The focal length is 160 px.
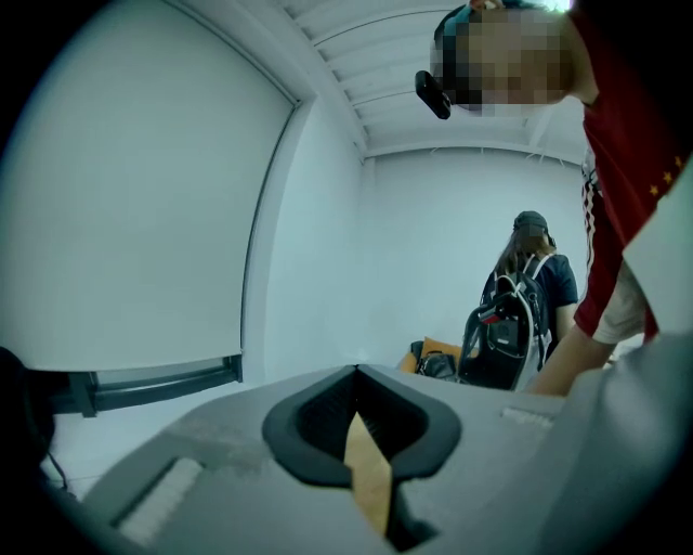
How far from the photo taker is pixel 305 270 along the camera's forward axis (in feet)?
3.37

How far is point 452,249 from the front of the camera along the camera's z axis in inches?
52.00

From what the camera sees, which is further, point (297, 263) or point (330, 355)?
point (330, 355)

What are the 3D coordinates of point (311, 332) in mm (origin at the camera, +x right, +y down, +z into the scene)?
(-260, 377, 1102)

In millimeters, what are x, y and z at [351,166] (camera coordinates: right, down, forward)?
(30, -1137, 1462)

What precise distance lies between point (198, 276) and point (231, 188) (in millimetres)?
495

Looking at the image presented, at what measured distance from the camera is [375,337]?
61.13 inches

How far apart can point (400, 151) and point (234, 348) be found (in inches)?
89.99

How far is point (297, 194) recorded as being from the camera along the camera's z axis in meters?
0.90

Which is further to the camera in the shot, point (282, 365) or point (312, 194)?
point (312, 194)

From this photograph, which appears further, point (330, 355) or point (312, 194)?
point (330, 355)

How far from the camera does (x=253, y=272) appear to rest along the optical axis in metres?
0.85

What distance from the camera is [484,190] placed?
3.922 feet

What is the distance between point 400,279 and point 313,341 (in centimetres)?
94.7

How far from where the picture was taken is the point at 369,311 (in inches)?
62.95

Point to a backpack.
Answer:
[522,309]

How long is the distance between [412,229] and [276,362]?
5.075 feet

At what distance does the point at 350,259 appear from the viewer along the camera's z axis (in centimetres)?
155.9
